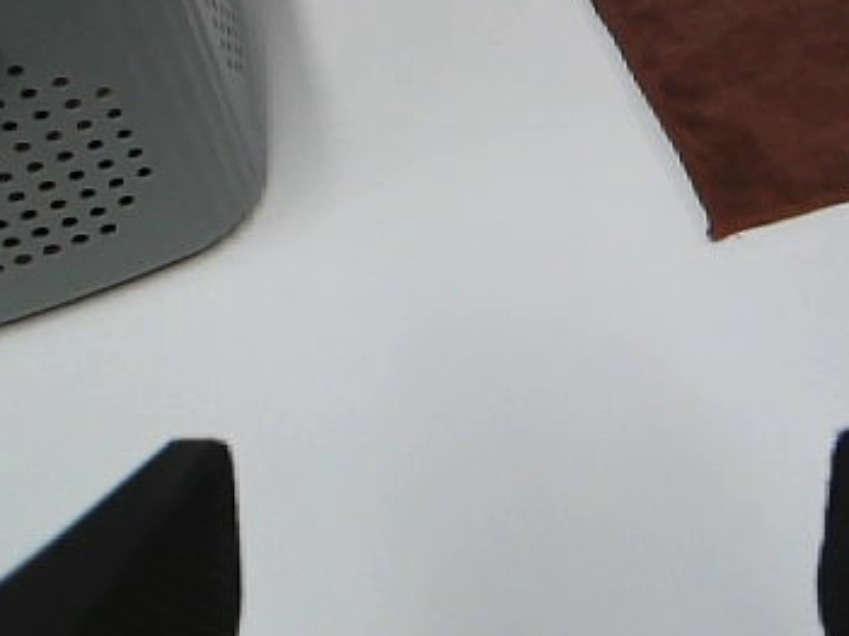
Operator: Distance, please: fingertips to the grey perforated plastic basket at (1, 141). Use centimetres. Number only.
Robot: 32.3
